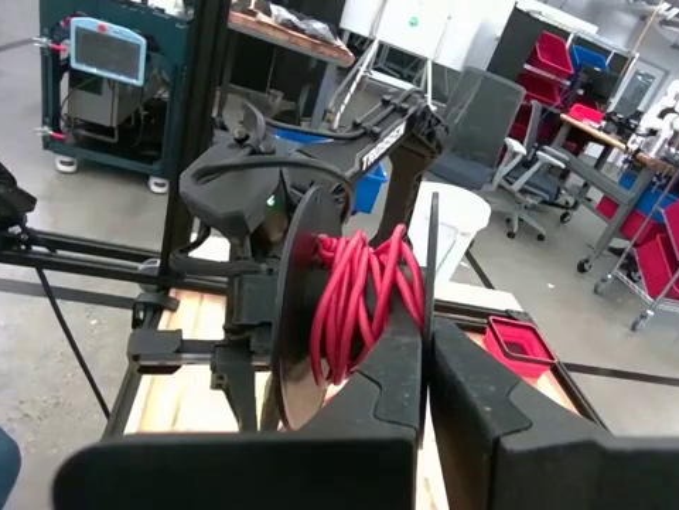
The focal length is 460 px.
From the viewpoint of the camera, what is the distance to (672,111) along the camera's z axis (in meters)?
3.001

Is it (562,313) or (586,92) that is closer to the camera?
(562,313)

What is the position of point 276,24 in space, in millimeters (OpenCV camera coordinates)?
(-302, -1122, 2263)

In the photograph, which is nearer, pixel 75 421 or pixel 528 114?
pixel 75 421

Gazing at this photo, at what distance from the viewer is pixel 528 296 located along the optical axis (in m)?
2.867

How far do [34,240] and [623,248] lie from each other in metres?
3.784

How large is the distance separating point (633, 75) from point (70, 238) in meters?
5.566

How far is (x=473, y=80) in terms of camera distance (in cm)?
308.0

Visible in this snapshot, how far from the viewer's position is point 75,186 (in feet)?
7.900

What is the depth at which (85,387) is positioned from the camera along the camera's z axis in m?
1.449

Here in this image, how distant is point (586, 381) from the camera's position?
7.367ft

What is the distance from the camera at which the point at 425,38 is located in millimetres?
4794

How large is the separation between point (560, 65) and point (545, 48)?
9.91 inches

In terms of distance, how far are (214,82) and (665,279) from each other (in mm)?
3171

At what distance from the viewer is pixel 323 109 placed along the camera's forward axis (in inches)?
115.81

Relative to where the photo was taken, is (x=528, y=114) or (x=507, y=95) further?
(x=528, y=114)

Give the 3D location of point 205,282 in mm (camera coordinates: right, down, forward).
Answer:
(-222, 47, 792)
